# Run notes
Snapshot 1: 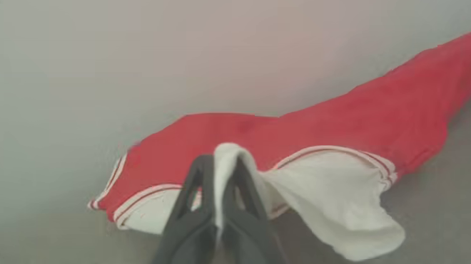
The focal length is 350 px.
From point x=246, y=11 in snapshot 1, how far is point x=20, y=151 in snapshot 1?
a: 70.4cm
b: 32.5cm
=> b: 32.5cm
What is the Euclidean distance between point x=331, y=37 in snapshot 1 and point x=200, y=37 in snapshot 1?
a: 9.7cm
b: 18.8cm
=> b: 18.8cm
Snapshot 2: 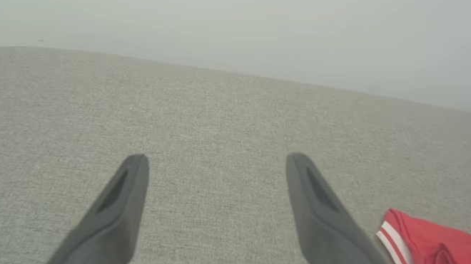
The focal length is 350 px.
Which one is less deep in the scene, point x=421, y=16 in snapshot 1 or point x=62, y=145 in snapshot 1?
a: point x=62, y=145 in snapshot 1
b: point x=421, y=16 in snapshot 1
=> a: point x=62, y=145 in snapshot 1
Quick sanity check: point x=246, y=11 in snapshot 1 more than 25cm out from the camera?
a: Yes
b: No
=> a: Yes
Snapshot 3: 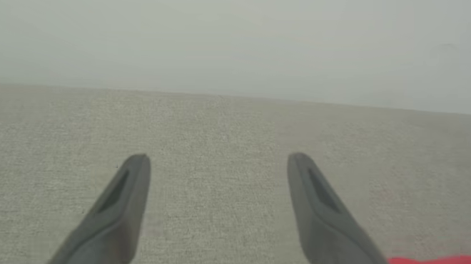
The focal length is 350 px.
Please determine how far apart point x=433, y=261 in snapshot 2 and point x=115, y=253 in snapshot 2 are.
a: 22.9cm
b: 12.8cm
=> a: 22.9cm
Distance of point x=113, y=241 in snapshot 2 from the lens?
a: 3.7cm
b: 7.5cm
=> b: 7.5cm
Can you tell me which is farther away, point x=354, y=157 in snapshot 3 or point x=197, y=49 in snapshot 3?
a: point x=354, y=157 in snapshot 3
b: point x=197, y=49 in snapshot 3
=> b: point x=197, y=49 in snapshot 3
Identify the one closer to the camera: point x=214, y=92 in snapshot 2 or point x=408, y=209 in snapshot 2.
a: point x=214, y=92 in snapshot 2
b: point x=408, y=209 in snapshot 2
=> b: point x=408, y=209 in snapshot 2
